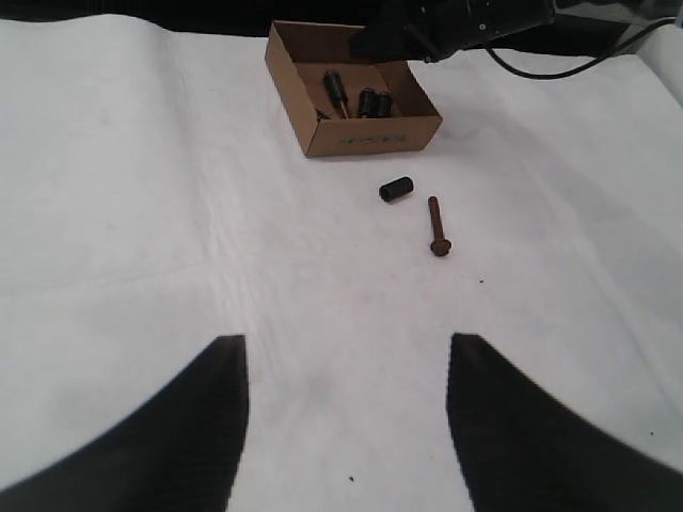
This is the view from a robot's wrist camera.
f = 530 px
Measured side to side, is the cardboard box larger than 8 cm? (yes/no)
yes
I'm wondering how far the cardboard box located at (368, 138) is from the loose black sleeve located at (395, 191). Report lengths in cm. Digits only.
6.5
